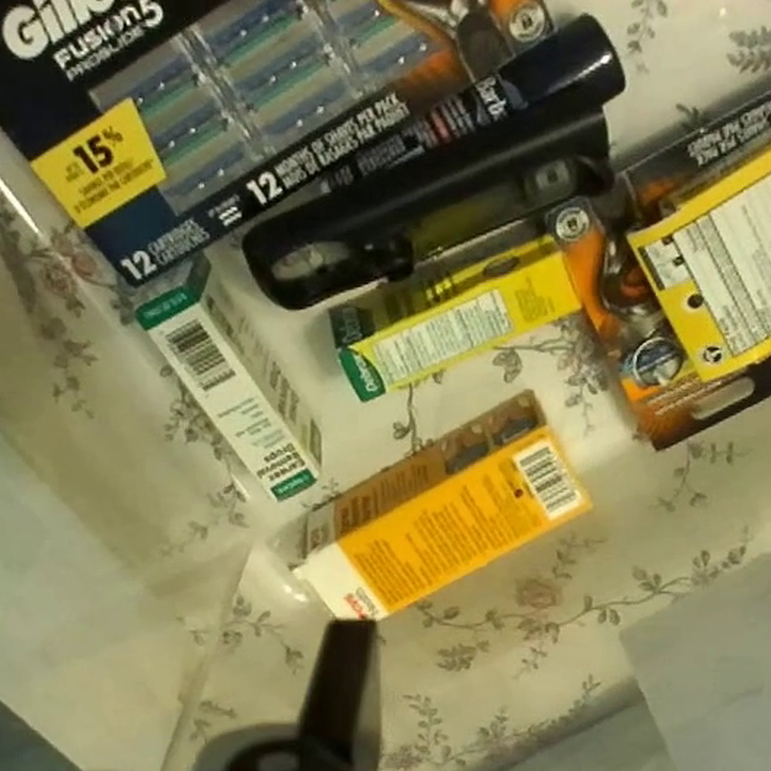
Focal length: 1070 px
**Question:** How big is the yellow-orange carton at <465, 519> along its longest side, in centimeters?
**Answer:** 13.4

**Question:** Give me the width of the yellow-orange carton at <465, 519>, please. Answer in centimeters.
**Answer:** 6.3

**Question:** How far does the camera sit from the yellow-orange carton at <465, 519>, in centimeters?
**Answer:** 49.9

